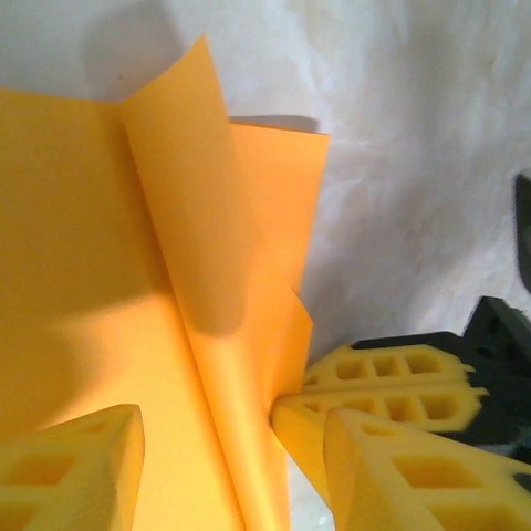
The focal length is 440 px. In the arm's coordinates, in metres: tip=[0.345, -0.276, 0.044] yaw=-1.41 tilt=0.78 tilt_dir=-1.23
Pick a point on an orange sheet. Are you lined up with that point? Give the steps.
Orange sheet: at (84, 331)
Where the gripper would land, going straight down: (158, 375)
Offset right in the picture: about -0.018 m
Offset up in the picture: about 0.019 m
Picture right, in the arm's axes = (cos(yaw), sin(yaw)) = (cos(-1.41), sin(-1.41)) = (0.160, -0.987)
Picture up, in the arm's axes = (-sin(yaw), cos(yaw)) = (0.987, 0.160)
Move = offset right * picture right + offset up * picture up = -0.018 * (0.160, -0.987) + 0.019 * (0.987, 0.160) = (0.016, 0.021) m
Target = tip + move = (0.345, -0.276) + (0.016, 0.021) = (0.361, -0.255) m
Length of the move = sqrt(0.016^2 + 0.021^2) = 0.026 m
Lined up (within 0.02 m)? 0.026 >= 0.02, so no
